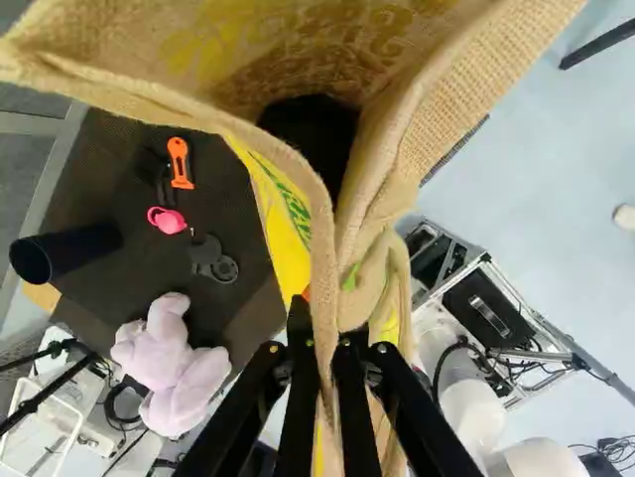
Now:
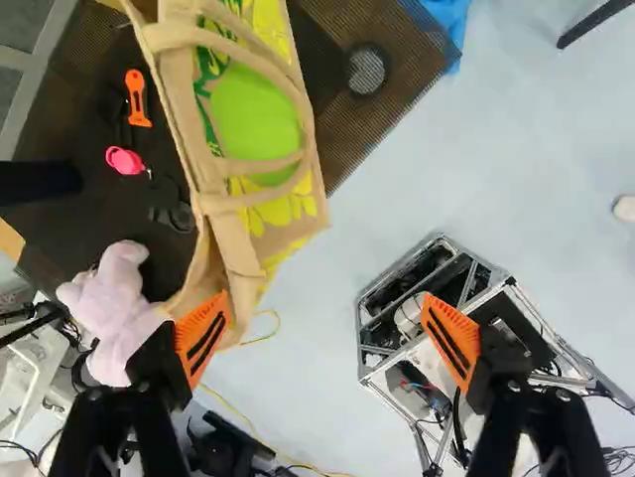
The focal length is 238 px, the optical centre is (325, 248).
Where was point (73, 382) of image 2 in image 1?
[108, 416]
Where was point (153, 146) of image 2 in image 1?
[195, 206]
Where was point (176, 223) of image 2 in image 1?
[217, 274]
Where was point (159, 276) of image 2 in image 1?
[198, 322]
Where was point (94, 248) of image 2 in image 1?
[136, 301]
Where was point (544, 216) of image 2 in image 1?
[550, 229]
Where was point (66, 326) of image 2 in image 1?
[98, 364]
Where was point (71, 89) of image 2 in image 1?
[109, 153]
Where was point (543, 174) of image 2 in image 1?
[548, 190]
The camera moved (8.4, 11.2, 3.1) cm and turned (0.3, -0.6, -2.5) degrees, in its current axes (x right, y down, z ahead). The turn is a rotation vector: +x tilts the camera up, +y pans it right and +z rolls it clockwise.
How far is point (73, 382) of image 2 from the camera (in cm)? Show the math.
Match in image 1: (108, 416)
Lens distortion: too large to triangulate
Estimated depth ≈ 81.6 cm
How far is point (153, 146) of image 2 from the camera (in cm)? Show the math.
Match in image 1: (195, 206)
Lens distortion: small
Corrected for the turn = (195, 206) rotated by (-0.3, 0.6, 2.5) degrees = (200, 202)
Disparity in y = 202 − 146 = 56 px
Pixels from centre = 202 − 248 = -46 px
Depth = (focal length × move down − pixels from centre × move ahead) / disparity = (238 × 11.2 − (-46) × 3.1) / 56 = (2665.6 − (-142.6)) / 56 = 2808.2 / 56 = 50.1 cm
